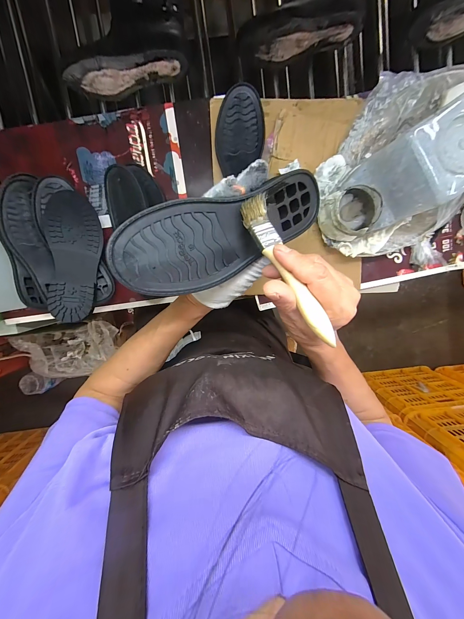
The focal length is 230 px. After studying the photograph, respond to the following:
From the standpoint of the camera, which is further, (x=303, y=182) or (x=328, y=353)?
(x=328, y=353)

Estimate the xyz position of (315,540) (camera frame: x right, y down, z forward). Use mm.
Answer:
(52, 142, 144)

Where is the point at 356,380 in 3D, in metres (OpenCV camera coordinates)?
(0.164, 0.094, 0.308)

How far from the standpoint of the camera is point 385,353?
4.389 feet

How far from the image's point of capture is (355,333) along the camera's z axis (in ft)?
4.189

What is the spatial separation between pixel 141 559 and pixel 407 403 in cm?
118.2

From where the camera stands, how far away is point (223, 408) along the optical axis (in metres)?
0.187

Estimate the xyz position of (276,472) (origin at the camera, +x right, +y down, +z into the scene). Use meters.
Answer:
(0.034, 0.124, 0.177)

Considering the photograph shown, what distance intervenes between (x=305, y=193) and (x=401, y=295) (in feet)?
4.347

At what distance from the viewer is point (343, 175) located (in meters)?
0.378

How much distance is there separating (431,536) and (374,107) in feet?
1.708

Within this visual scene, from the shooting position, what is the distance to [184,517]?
154 mm

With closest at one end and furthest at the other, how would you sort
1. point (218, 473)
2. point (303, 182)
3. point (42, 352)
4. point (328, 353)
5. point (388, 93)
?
1. point (218, 473)
2. point (303, 182)
3. point (328, 353)
4. point (388, 93)
5. point (42, 352)

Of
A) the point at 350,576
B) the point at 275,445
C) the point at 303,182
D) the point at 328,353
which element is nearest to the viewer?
the point at 350,576

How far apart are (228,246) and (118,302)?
297 millimetres

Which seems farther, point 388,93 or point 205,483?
point 388,93

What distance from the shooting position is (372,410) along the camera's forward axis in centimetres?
31.5

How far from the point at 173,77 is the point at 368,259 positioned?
1.556 feet

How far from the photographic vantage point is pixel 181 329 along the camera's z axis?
30.2 cm

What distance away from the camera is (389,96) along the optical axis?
0.354m

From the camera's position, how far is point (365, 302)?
130.9 cm

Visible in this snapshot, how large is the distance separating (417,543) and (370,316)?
4.409ft

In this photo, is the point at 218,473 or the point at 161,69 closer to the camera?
the point at 218,473
